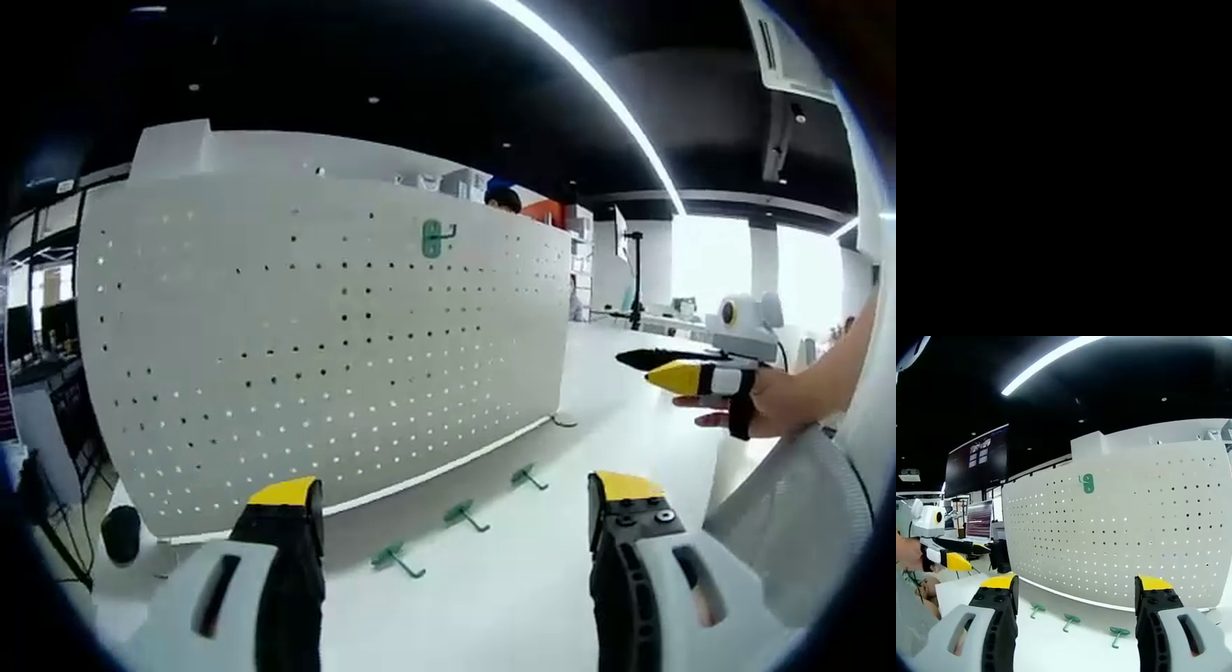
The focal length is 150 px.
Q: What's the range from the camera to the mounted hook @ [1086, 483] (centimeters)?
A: 33.4 cm.
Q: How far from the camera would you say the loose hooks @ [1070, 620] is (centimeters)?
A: 25.7 cm.
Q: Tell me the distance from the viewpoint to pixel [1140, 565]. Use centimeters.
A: 25.9 cm.
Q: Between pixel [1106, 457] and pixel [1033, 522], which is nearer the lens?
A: Pixel [1106, 457].
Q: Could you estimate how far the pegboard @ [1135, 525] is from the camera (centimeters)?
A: 26.8 cm.
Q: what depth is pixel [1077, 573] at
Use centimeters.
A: 35.6 cm.
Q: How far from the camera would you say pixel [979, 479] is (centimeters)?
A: 73.7 cm.
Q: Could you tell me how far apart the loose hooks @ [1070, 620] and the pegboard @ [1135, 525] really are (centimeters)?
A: 25.6 cm.
